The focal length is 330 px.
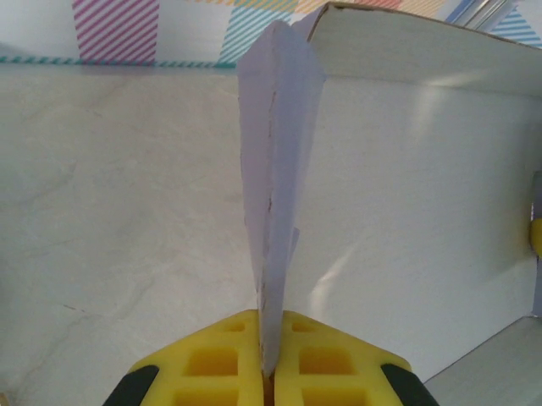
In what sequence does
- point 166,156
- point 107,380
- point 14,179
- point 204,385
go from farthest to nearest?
point 166,156 → point 14,179 → point 107,380 → point 204,385

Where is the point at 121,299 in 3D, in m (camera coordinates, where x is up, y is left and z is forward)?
(-0.085, 0.129, 0.294)

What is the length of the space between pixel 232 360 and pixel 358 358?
26mm

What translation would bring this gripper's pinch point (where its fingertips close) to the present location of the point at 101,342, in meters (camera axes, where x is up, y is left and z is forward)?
(-0.081, 0.138, 0.182)

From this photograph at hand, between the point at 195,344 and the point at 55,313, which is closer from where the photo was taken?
the point at 195,344

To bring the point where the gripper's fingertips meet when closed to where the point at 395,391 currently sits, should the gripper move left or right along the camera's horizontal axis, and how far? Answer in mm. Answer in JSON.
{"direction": "right", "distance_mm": 21}

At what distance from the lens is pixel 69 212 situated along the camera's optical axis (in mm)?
309

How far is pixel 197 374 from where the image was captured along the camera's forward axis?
7.0 centimetres

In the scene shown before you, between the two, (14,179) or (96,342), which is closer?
(96,342)

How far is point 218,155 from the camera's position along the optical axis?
398 millimetres

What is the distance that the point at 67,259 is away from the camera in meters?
0.292

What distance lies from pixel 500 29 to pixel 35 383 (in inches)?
30.33

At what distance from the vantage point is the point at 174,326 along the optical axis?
0.300 m

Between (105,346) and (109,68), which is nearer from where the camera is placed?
(105,346)

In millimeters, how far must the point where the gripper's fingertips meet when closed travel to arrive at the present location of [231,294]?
248

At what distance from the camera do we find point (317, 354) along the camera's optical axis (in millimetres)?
72

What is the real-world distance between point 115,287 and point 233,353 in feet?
0.863

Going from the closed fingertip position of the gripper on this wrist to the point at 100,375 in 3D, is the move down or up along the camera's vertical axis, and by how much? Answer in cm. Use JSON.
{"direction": "down", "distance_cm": 10.3}

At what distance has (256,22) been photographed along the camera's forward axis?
0.435m

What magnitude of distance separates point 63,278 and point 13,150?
0.137 metres

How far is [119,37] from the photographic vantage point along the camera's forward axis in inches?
15.30

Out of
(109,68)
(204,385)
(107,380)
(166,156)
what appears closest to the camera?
(204,385)

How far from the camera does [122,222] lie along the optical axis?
323mm

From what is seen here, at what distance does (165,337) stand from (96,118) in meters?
0.242

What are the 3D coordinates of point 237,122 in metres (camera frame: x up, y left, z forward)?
(0.106, 0.037, 0.431)

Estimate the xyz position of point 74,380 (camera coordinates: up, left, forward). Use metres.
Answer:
(-0.138, 0.151, 0.258)

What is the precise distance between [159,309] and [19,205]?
157 millimetres
